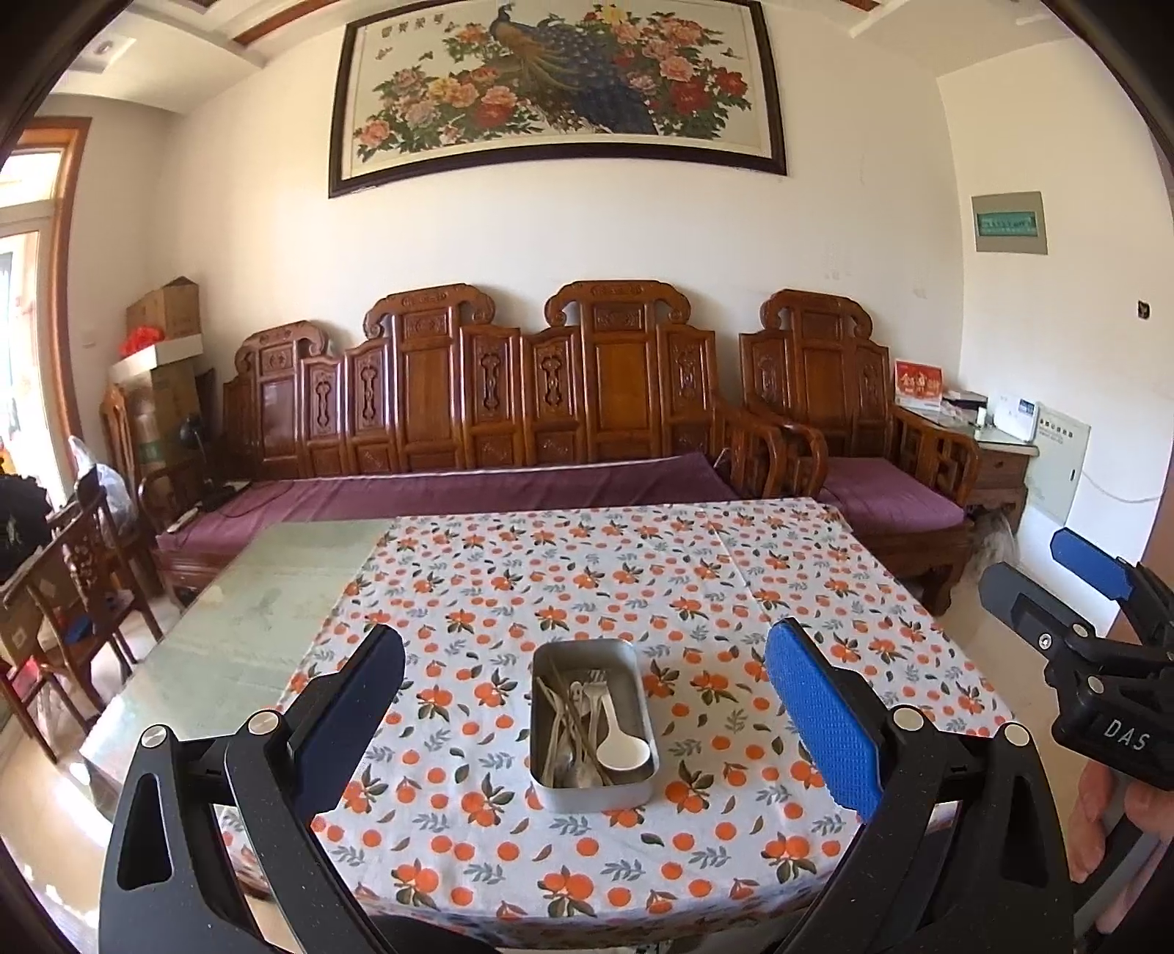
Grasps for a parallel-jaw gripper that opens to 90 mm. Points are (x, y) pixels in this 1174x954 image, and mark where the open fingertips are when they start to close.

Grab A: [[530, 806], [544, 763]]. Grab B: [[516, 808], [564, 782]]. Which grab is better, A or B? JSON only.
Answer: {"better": "B", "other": "off_balance"}

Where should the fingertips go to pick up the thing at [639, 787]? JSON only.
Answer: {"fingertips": [[580, 826], [592, 780]]}

